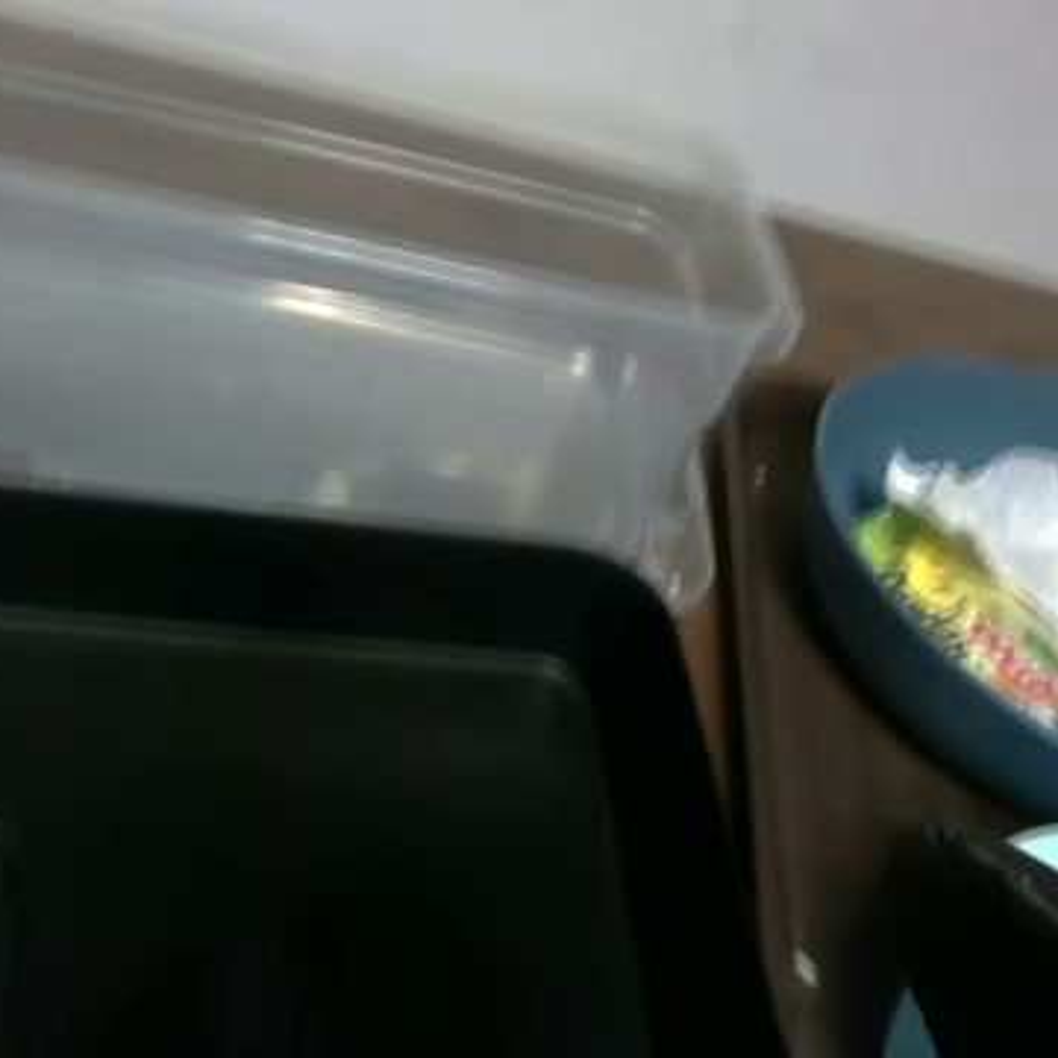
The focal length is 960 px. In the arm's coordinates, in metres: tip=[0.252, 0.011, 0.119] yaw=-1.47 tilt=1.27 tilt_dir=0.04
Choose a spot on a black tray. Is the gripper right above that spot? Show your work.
Black tray: at (327, 745)
Spot straight below the gripper: below the picture
Error right in the picture ≈ -0.007 m
Error up in the picture ≈ 0.093 m
Picture right, in the arm's axes = (cos(yaw), sin(yaw)) = (cos(-1.47), sin(-1.47)) = (0.101, -0.995)
Picture up, in the arm's axes = (-sin(yaw), cos(yaw)) = (0.995, 0.101)
Move = error right × picture right + error up × picture up = -0.007 × (0.101, -0.995) + 0.093 × (0.995, 0.101) = (0.092, 0.016) m
Target = tip + move = (0.252, 0.011) + (0.092, 0.016) = (0.344, 0.027) m
Distance to move = √(0.092² + 0.016²) = 0.093 m
Lined up (within 0.02 m)? 0.093 ≥ 0.02, so no
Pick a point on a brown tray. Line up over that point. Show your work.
Brown tray: at (844, 789)
Spot straight below the gripper: below the picture
Error right in the picture ≈ 0.139 m
Error up in the picture ≈ 0.100 m
Picture right, in the arm's axes = (cos(yaw), sin(yaw)) = (cos(-1.47), sin(-1.47)) = (0.101, -0.995)
Picture up, in the arm's axes = (-sin(yaw), cos(yaw)) = (0.995, 0.101)
Move = error right × picture right + error up × picture up = 0.139 × (0.101, -0.995) + 0.100 × (0.995, 0.101) = (0.114, -0.128) m
Target = tip + move = (0.252, 0.011) + (0.114, -0.128) = (0.366, -0.117) m
Distance to move = √(0.114² + (-0.128)²) = 0.171 m
Lined up before moving (within 0.02 m)? 0.171 ≥ 0.02, so no
